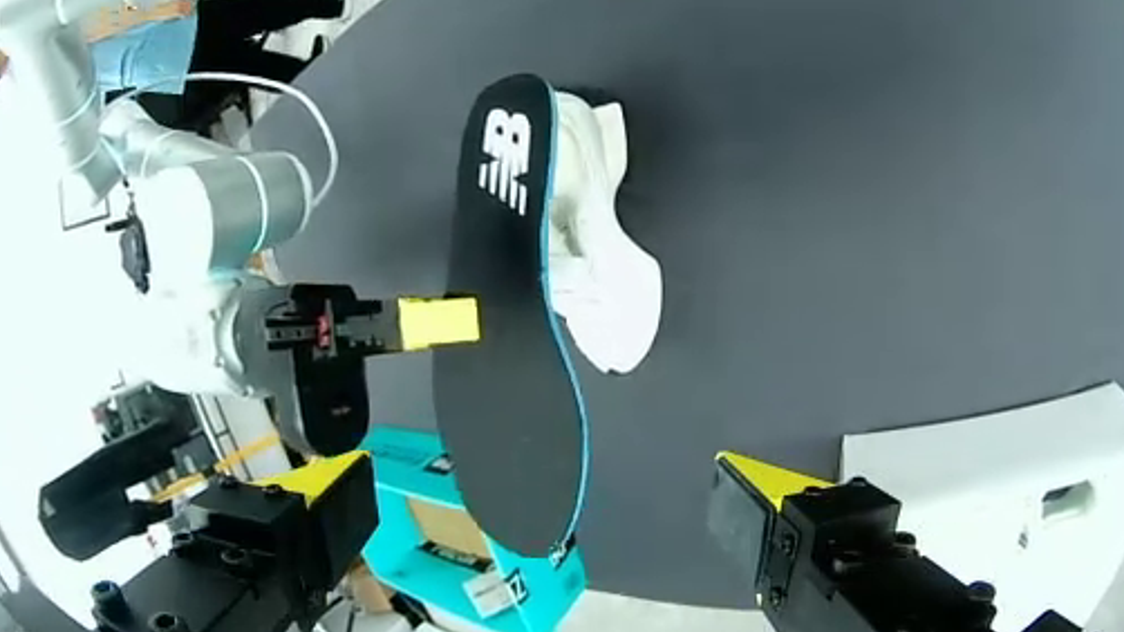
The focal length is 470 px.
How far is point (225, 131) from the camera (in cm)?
228.5
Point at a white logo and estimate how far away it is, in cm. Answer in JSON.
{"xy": [507, 131], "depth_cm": 24.0}
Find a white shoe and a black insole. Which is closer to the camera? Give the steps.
White shoe: pixel (605, 283), depth ~ 43.4 cm
Black insole: pixel (507, 393), depth ~ 23.7 cm
Depths: 23.7 < 43.4
Closer: black insole
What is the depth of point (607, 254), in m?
0.43
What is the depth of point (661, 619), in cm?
166.2
